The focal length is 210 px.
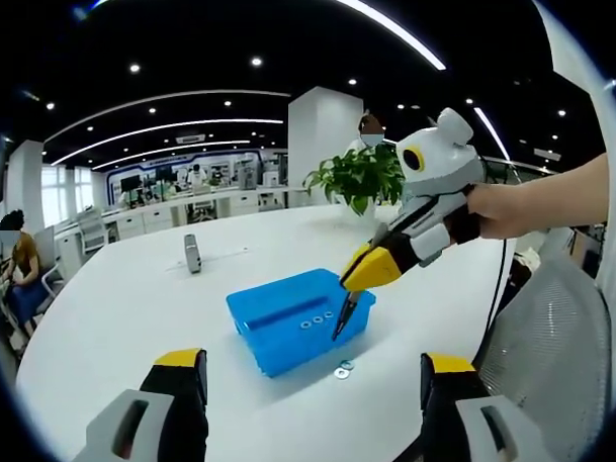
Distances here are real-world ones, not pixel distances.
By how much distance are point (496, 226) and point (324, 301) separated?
0.273 meters

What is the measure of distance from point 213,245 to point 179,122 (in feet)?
14.962

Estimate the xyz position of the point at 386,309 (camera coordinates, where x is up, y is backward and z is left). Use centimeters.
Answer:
(-12.5, -30.9, -12.7)

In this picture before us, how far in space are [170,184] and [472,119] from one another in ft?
22.912

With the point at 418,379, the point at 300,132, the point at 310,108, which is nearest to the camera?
the point at 418,379

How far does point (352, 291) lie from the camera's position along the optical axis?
0.177 meters

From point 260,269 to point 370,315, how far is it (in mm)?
270

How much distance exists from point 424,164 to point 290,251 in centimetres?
45.4

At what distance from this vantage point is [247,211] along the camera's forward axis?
2739 mm

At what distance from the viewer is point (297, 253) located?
566mm

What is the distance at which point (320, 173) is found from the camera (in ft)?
2.661

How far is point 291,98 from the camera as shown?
3.434 meters

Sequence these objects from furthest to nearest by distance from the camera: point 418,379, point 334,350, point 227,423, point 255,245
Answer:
1. point 255,245
2. point 334,350
3. point 418,379
4. point 227,423

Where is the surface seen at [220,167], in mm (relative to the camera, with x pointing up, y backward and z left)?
(1638, -4904, 2217)

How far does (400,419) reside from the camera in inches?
4.99

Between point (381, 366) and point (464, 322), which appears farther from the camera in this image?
point (464, 322)

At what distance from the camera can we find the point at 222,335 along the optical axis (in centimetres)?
25.7

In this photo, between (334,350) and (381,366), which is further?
(334,350)

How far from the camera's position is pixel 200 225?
93.4cm

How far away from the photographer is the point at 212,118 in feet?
12.738

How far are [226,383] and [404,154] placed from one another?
0.305m

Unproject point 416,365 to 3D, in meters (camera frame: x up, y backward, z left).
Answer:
(-0.156, -0.190, -0.127)

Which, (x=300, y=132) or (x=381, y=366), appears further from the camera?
(x=300, y=132)
